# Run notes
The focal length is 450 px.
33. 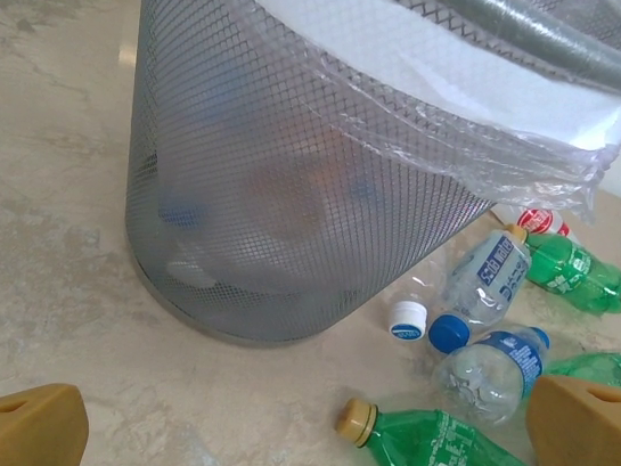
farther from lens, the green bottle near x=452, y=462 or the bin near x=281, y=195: green bottle
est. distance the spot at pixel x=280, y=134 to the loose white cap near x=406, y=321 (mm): 240
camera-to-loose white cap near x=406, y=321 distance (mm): 364
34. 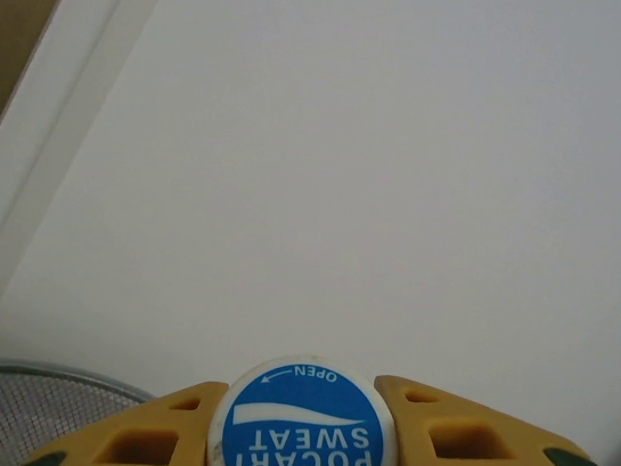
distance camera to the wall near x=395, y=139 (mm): 470
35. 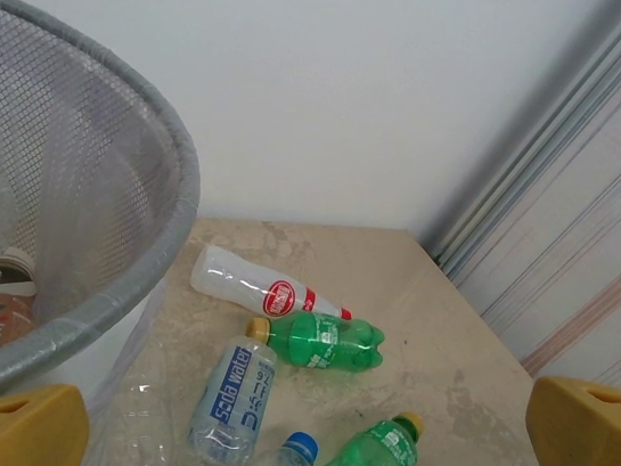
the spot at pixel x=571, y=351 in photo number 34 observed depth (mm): 643
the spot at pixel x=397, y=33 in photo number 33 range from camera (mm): 127
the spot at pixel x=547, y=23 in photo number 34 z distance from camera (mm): 473
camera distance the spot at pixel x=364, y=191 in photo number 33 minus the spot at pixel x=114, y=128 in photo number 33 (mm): -218
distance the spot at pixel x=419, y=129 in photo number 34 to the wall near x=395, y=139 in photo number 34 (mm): 28
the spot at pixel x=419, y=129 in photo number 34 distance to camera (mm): 473
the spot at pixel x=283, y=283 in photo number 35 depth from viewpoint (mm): 520
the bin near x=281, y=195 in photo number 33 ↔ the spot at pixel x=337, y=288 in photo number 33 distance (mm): 92
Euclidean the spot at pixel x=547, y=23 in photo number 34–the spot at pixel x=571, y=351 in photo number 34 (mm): 445
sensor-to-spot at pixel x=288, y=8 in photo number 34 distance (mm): 404
